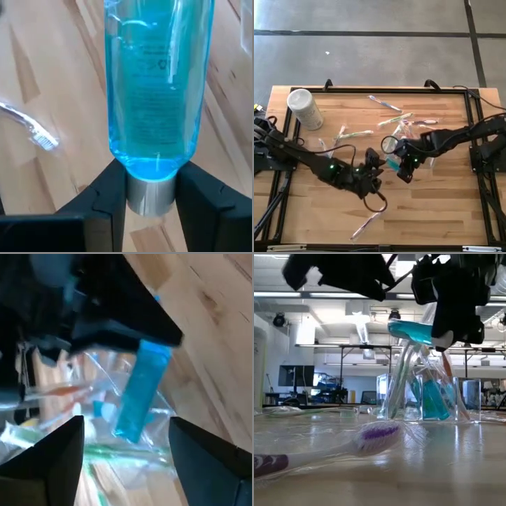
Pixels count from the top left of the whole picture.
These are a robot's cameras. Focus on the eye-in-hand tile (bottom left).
For the fingers to line up with the bottle located at 141,391, the hand should shift 1.3 cm to the right.
The gripper's remaining advance to be level with the bottle located at 141,391 is 5.4 cm.
